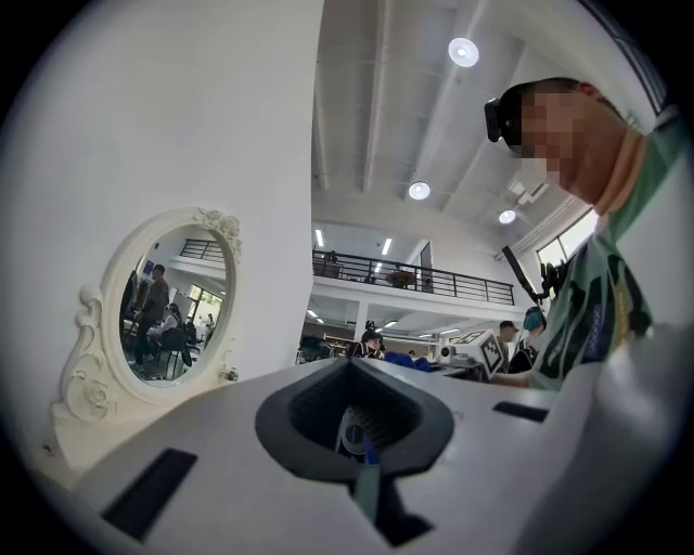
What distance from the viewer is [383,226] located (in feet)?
15.794

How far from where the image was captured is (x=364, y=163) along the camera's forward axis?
393.4 cm

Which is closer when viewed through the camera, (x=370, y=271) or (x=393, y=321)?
(x=370, y=271)

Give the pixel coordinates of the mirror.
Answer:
[175, 306]

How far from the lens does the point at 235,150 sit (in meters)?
0.491

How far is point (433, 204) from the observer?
15.226 feet

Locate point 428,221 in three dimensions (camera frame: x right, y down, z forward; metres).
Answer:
(2.648, -1.817, 4.864)

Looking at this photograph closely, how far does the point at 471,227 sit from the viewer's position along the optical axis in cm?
498.5

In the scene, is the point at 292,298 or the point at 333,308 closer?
the point at 292,298

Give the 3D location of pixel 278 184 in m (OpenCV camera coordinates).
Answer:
(-0.432, -0.578, 0.896)

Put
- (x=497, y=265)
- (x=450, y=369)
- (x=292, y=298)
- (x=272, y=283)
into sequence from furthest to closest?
1. (x=497, y=265)
2. (x=292, y=298)
3. (x=272, y=283)
4. (x=450, y=369)

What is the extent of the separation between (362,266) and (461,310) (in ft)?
9.499

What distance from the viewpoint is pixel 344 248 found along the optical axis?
5.884 meters

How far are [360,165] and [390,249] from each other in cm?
290.1

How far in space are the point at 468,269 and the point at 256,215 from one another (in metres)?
5.720

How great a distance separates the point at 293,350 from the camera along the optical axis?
1662mm

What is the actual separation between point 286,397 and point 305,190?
1592mm

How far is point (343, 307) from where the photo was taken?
13.708 feet
